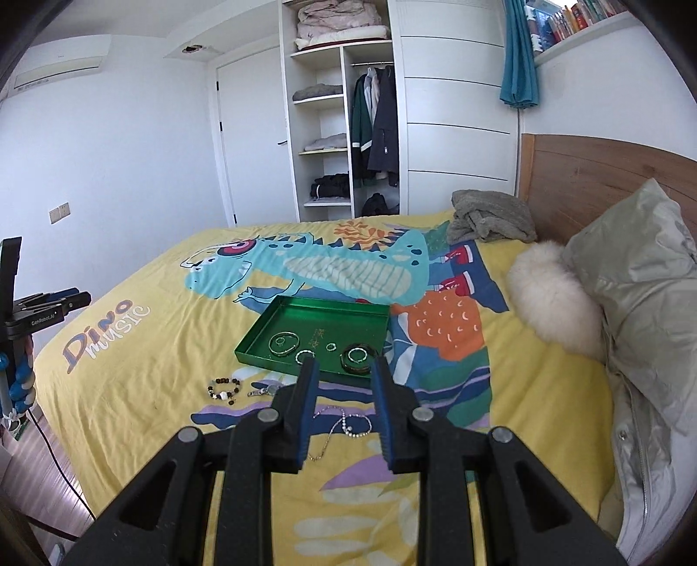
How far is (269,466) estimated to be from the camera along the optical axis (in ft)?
0.20

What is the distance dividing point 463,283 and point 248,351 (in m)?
0.55

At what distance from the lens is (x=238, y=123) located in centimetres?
204.9

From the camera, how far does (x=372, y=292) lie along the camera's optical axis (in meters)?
0.71

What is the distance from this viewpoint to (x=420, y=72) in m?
1.10

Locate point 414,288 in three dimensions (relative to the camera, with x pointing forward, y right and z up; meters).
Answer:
(0.727, 0.194, 0.013)

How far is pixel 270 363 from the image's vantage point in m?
0.51

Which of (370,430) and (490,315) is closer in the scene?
(370,430)

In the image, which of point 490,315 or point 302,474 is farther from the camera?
point 490,315

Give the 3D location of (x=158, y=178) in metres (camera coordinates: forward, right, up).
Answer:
(1.691, -1.560, 0.963)

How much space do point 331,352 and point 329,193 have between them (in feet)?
5.00

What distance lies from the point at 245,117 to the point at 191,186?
0.83 m

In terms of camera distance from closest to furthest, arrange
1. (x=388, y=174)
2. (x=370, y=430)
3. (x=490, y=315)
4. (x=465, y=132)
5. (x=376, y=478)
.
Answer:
1. (x=376, y=478)
2. (x=370, y=430)
3. (x=490, y=315)
4. (x=465, y=132)
5. (x=388, y=174)

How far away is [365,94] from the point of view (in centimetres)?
136.3

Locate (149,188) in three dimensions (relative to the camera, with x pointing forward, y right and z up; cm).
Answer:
(162.1, -158.8, 84.8)

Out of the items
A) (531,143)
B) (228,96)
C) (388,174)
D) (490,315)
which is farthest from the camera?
(228,96)

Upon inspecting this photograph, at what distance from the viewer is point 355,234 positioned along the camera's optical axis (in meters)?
1.13

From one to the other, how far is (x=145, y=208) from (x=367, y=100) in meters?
1.85

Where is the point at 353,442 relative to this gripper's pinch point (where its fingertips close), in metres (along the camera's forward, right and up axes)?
(0.248, 0.012, -0.200)

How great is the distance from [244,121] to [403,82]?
1.60m

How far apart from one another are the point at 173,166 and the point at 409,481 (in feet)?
8.53

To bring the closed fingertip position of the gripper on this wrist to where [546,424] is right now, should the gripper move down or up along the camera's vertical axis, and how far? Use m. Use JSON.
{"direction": "down", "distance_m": 0.132}

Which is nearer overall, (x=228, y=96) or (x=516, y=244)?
(x=516, y=244)

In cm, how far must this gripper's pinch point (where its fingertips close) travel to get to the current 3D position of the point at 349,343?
45.1

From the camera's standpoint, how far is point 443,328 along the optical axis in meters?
0.54

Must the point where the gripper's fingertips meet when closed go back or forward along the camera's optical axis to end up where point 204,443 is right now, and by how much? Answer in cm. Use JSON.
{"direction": "back", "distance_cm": 6.6}

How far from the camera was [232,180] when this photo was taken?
7.877ft
